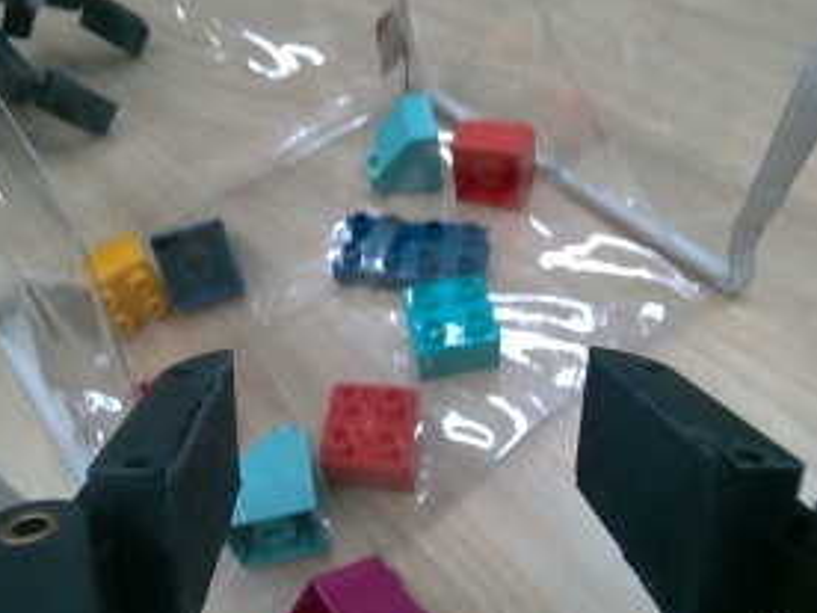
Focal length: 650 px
Input: Before I do anything, I need to know how wide the blue brick at column 454, row 324 is.
Output: 29 mm or so.
Input: Depth check: which is nearer the camera, the turquoise block at column 279, row 531 or the blue brick at column 454, row 324?
Output: Closer: the turquoise block
Input: How much distance lies between the blue brick at column 454, row 324 and the turquoise block at column 279, row 531, point to point?
Output: Looks like 96 mm.
